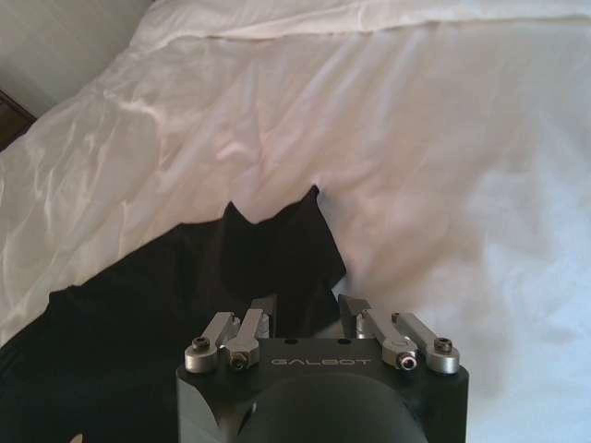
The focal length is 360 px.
the spot at pixel (x=330, y=197) farther than the spot at pixel (x=508, y=313) by - 12.7 cm
d(the spot at pixel (x=508, y=313), the spot at pixel (x=47, y=161)) - 102.7 cm
closer to viewer the spot at pixel (x=81, y=289) vs the spot at pixel (x=547, y=76) - the spot at pixel (x=547, y=76)
closest to lens, the spot at pixel (x=483, y=404) or the spot at pixel (x=47, y=161) - the spot at pixel (x=483, y=404)
the spot at pixel (x=304, y=73) camera range - 47.3 cm
Distance (the spot at pixel (x=81, y=289), the spot at pixel (x=304, y=73)) - 38.3 cm
